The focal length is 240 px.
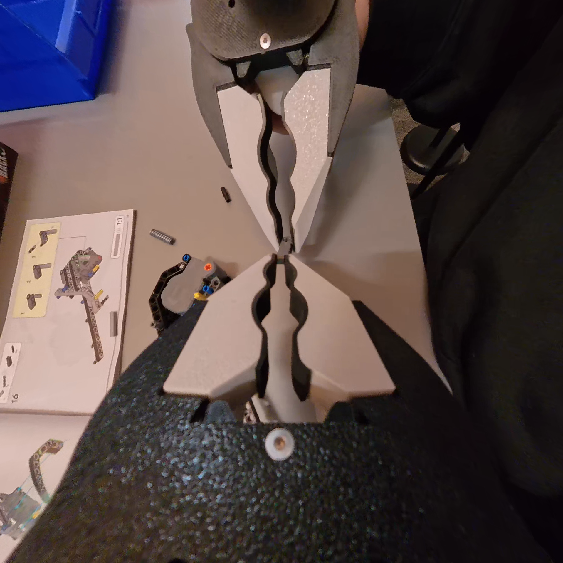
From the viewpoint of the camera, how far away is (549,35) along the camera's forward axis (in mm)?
141

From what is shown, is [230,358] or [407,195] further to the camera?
[407,195]

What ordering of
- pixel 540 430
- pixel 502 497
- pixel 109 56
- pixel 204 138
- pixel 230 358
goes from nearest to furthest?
pixel 502 497 < pixel 230 358 < pixel 540 430 < pixel 204 138 < pixel 109 56

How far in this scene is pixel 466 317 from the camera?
0.528 ft

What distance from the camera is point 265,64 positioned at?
0.435ft

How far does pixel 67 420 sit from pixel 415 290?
31.1 centimetres

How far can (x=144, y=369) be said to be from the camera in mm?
69

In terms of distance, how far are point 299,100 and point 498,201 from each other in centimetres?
13.4

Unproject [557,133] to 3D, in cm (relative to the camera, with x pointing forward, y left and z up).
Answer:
(11.8, -13.8, 7.4)

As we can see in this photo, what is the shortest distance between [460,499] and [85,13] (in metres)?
0.472

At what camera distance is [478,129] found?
21.7cm

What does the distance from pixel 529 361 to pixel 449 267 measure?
6.9 centimetres

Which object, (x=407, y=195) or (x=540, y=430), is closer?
(x=540, y=430)

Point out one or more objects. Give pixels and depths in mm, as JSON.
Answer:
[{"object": "black pin", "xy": [226, 194], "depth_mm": 235}, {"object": "small grey Lego connector", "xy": [285, 245], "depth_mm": 164}, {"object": "blue bin", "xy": [45, 51], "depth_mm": 233}, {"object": "grey table", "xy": [170, 146], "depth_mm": 262}]

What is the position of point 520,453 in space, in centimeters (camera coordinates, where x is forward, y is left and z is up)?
(14.6, -14.7, -10.6)

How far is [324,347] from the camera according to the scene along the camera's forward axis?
77 mm

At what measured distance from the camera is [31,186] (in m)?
0.271

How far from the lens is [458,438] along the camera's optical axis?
54 mm
